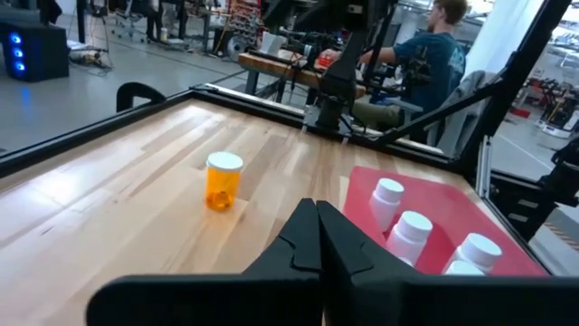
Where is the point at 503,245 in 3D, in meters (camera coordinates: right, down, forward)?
(0.271, 0.102, 0.370)

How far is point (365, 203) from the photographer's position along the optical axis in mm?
367

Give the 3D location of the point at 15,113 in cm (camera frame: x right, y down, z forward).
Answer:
(-210.6, -39.7, 221.7)

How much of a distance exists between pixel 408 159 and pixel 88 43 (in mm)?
4455

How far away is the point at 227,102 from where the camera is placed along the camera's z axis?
0.776 metres

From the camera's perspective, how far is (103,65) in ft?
11.909

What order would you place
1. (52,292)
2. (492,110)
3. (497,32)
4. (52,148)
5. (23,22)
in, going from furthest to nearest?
(497,32) > (23,22) > (492,110) > (52,148) > (52,292)

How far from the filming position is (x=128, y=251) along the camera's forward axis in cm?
29.7

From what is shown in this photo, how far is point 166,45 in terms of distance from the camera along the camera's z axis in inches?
199.54

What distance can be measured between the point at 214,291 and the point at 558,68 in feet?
16.236

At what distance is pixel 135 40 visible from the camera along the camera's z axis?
16.838ft

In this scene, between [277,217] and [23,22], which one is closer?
[277,217]

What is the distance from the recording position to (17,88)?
2616 mm

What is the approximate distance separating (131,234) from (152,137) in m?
0.256

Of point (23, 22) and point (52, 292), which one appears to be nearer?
point (52, 292)

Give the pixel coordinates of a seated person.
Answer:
[432,55]

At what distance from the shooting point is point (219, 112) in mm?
728

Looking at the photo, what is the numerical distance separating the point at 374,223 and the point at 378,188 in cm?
9.3
